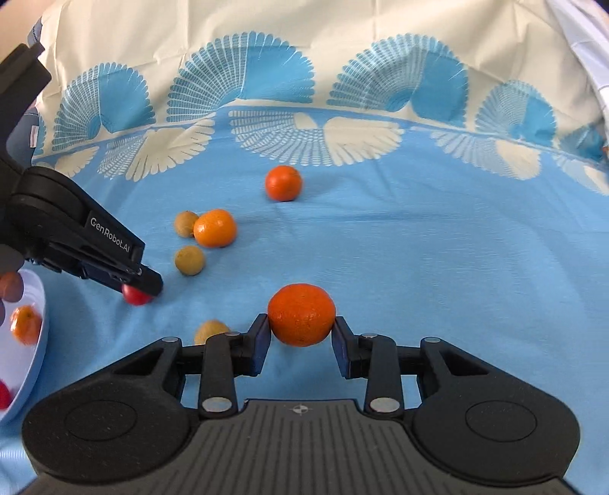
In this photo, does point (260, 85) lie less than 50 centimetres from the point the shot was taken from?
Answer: yes
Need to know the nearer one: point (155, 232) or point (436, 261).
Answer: point (436, 261)
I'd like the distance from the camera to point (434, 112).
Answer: 40.1 centimetres
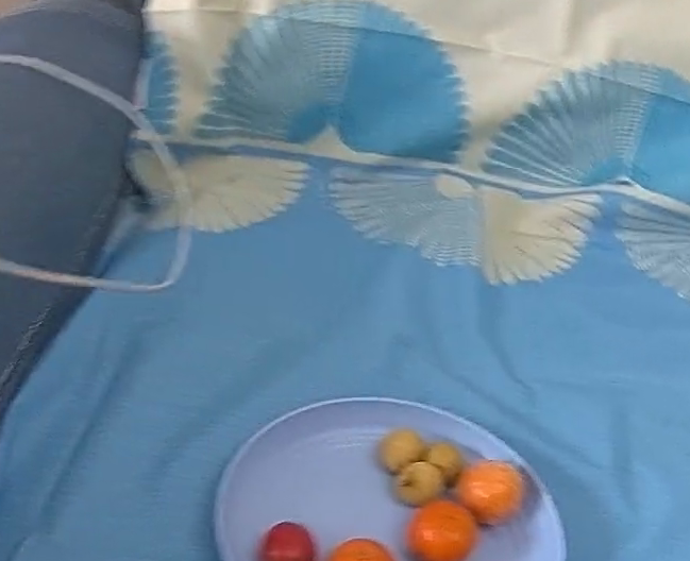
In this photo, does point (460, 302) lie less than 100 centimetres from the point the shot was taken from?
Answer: yes
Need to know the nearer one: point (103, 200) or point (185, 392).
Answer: point (185, 392)
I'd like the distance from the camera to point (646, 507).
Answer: 46.6 centimetres
